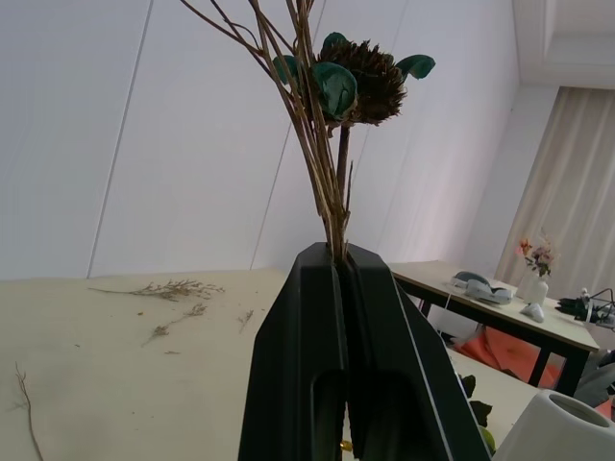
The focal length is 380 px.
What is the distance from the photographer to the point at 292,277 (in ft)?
0.25

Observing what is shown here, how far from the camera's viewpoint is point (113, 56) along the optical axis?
52.3 centimetres

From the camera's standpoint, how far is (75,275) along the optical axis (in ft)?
1.87

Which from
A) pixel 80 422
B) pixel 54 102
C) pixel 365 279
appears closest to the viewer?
pixel 365 279

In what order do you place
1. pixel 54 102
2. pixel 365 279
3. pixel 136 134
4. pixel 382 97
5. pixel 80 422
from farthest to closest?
pixel 136 134
pixel 54 102
pixel 80 422
pixel 382 97
pixel 365 279

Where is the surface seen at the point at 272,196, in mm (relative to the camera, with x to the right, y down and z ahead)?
(-79, -91, 929)

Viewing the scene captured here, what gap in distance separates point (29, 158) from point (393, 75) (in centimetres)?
53.2

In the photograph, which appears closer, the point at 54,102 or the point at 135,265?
the point at 54,102

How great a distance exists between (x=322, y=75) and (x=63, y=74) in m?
0.52

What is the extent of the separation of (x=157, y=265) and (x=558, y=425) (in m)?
0.64

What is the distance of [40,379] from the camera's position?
0.33 meters

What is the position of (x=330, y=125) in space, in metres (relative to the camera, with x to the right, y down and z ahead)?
(0.007, -0.030, 0.105)

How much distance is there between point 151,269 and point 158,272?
0.74 inches

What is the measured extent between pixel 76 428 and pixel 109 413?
2.8 centimetres

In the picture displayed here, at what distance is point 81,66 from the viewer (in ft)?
1.62

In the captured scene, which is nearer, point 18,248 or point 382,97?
point 382,97

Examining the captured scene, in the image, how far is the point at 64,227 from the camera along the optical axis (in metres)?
0.54

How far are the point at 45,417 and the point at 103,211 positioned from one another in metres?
0.36

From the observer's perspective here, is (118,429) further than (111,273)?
No

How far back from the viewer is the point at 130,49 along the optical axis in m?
0.54

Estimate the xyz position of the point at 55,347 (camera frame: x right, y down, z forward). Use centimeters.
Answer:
(-25.2, 11.5, 38.1)

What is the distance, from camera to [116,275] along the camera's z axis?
0.63 m

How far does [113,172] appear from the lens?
57.4cm
